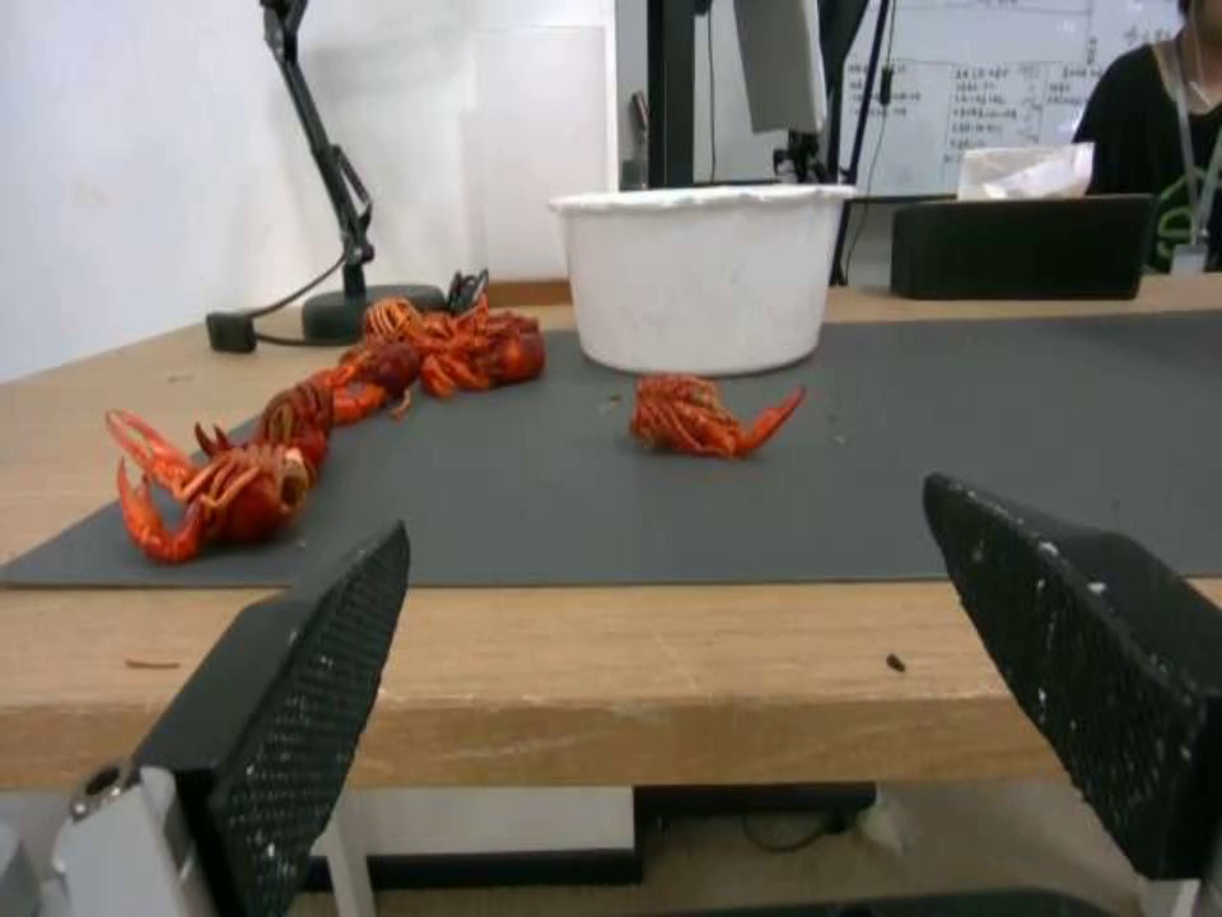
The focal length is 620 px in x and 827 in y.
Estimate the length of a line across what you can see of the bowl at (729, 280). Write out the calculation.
True size ≈ 17.9 cm
Opposite edges: (570, 288), (829, 276)
Size in pixels = √((829 - 570)² + (288 - 276)²) = 259 px
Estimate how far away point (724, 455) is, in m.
0.295
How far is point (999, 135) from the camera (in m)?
2.304
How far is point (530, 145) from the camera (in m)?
0.696
